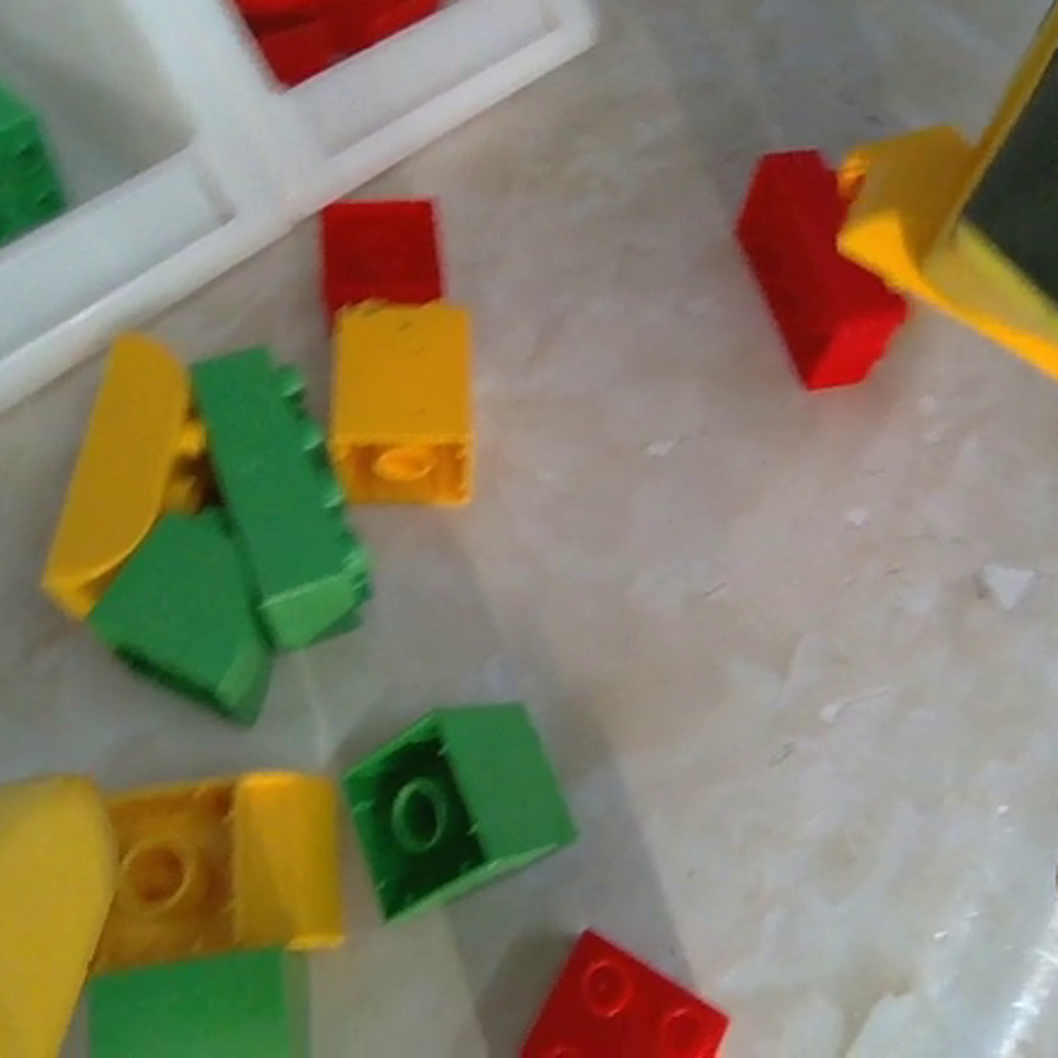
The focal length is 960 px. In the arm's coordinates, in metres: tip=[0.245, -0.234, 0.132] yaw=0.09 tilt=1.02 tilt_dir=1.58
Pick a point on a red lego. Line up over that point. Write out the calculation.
Red lego: pixel (840, 316)
Spot straight below the gripper: (508, 959)
Gap right in the image ~ 0.079 m
Gap up in the image ~ 0.150 m
Image right, in the arm's axes = (cos(yaw), sin(yaw)) = (cos(0.09), sin(0.09)) = (0.996, 0.090)
Image up, in the arm's axes = (-sin(yaw), cos(yaw)) = (-0.090, 0.996)
Move = gap right * image right + gap up * image up = 0.079 * (0.996, 0.090) + 0.150 * (-0.090, 0.996) = (0.065, 0.157) m
New position = tip + move = (0.245, -0.234) + (0.065, 0.157) = (0.310, -0.077) m
Distance to move = sqrt(0.065**2 + 0.157**2) = 0.170 m
Lined up already (within 0.02 m)? 0.170 >= 0.02, so no
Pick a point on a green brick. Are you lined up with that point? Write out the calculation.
Green brick: pixel (457, 804)
Spot straight below the gripper: (508, 959)
Gap right in the image ~ -0.012 m
Gap up in the image ~ 0.025 m
Image right, in the arm's axes = (cos(yaw), sin(yaw)) = (cos(0.09), sin(0.09)) = (0.996, 0.090)
Image up, in the arm's axes = (-sin(yaw), cos(yaw)) = (-0.090, 0.996)
Move = gap right * image right + gap up * image up = -0.012 * (0.996, 0.090) + 0.025 * (-0.090, 0.996) = (-0.014, 0.024) m
New position = tip + move = (0.245, -0.234) + (-0.014, 0.024) = (0.231, -0.210) m
Distance to move = sqrt((-0.014)**2 + 0.024**2) = 0.028 m
Lined up (within 0.02 m)? 0.028 >= 0.02, so no
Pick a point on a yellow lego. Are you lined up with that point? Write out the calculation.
Yellow lego: pixel (404, 445)
Spot straight below the gripper: (508, 959)
Gap right in the image ~ -0.031 m
Gap up in the image ~ 0.106 m
Image right, in the arm's axes = (cos(yaw), sin(yaw)) = (cos(0.09), sin(0.09)) = (0.996, 0.090)
Image up, in the arm's axes = (-sin(yaw), cos(yaw)) = (-0.090, 0.996)
Move = gap right * image right + gap up * image up = -0.031 * (0.996, 0.090) + 0.106 * (-0.090, 0.996) = (-0.040, 0.103) m
New position = tip + move = (0.245, -0.234) + (-0.040, 0.103) = (0.205, -0.131) m
Distance to move = sqrt((-0.040)**2 + 0.103**2) = 0.110 m
Lined up (within 0.02 m)? 0.110 >= 0.02, so no
